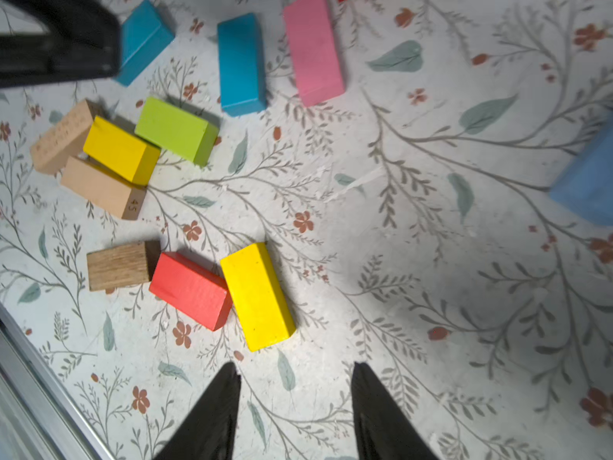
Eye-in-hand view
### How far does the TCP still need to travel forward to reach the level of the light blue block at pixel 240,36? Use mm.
157 mm

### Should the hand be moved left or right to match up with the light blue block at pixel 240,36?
left

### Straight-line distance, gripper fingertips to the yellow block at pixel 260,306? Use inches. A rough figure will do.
3 in

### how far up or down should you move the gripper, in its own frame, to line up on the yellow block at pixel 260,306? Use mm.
down 29 mm

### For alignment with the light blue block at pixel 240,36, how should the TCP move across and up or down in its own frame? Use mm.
left 42 mm, up 119 mm

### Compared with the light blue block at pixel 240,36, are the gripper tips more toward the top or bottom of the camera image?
bottom

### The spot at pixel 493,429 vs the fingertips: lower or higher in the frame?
lower

